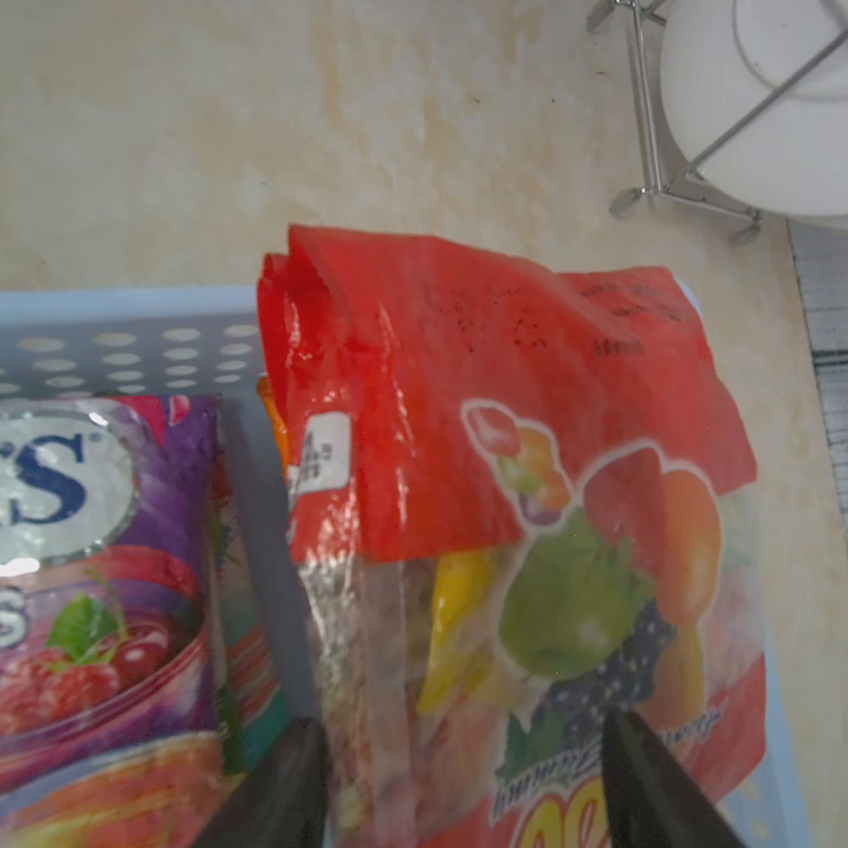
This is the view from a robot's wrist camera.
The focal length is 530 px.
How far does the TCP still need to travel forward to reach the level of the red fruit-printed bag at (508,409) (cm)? 2.7 centimetres
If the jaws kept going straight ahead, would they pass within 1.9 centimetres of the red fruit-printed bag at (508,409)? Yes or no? No
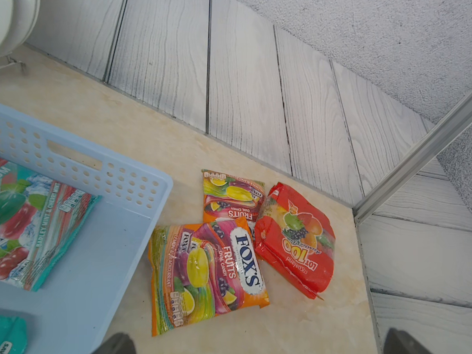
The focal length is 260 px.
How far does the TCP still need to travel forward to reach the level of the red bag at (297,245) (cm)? 27.2 centimetres
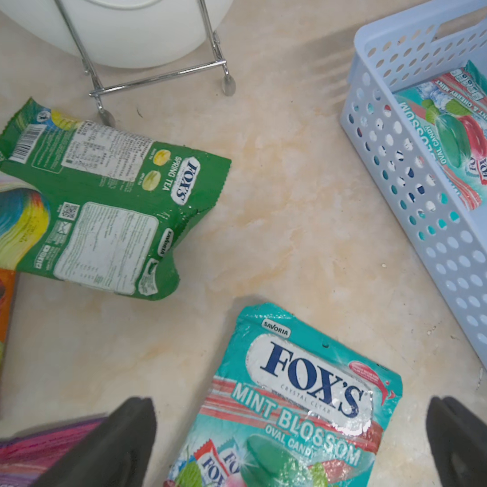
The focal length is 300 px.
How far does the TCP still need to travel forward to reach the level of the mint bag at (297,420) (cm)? 6.9 centimetres
